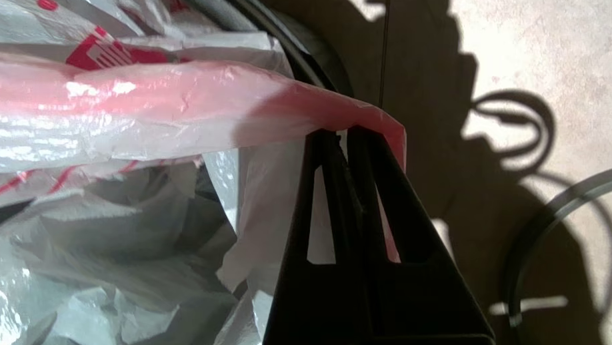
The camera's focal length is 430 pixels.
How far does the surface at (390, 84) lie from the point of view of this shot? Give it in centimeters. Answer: 38.7 cm
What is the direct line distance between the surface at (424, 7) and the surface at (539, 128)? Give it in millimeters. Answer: 145 mm
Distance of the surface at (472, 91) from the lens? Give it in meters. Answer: 0.372 m
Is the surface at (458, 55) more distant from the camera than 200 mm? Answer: yes
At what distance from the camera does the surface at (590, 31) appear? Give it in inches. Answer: 13.2 in
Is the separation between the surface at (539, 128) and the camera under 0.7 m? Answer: yes
